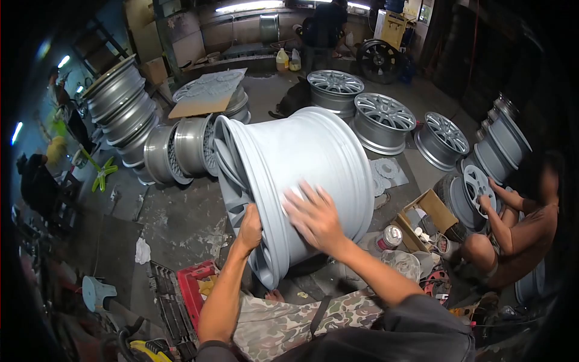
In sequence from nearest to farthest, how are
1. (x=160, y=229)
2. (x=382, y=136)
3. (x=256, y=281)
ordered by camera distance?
(x=256, y=281)
(x=160, y=229)
(x=382, y=136)

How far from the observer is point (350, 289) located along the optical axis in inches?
29.99

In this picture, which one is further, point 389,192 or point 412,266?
point 389,192

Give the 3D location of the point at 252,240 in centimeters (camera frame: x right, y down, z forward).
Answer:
(-8.1, 9.9, 34.1)

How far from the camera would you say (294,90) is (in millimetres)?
1583

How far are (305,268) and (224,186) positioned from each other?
0.503 metres

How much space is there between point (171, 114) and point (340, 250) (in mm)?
1117

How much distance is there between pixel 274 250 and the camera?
0.341 meters

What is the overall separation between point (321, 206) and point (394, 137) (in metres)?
1.177

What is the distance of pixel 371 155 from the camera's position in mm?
1187

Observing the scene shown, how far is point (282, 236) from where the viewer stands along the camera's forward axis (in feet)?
1.172

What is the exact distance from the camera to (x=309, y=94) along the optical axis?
1.534 m

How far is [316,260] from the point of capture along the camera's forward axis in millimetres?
793

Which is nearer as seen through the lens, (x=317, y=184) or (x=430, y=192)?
(x=317, y=184)

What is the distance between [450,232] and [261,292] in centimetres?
110.5

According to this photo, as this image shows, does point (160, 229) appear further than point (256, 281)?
Yes

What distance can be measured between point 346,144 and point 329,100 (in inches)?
42.61

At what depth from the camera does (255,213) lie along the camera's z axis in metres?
0.333

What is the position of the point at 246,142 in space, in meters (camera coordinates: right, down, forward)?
(-0.097, -0.092, 0.359)

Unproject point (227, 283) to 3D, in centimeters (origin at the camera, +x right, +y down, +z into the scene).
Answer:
(-13.6, 19.5, 32.5)

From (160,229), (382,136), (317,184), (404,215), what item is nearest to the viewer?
(317,184)

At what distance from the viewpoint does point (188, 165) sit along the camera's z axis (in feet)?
3.073

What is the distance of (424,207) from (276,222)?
3.403 ft
